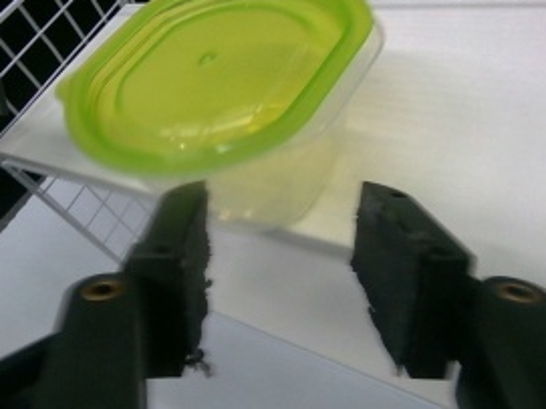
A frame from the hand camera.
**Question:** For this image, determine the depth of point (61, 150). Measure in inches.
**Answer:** Point (61, 150) sits about 9.5 inches away.

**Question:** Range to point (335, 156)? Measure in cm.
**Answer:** 19.1 centimetres from the camera.

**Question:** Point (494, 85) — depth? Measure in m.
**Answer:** Point (494, 85) sits about 0.193 metres away.

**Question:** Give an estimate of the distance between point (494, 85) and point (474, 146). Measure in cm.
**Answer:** About 3.4 centimetres.

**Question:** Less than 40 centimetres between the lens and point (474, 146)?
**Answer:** yes

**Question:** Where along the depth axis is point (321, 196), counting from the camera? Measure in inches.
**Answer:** Estimated at 7.1 inches.

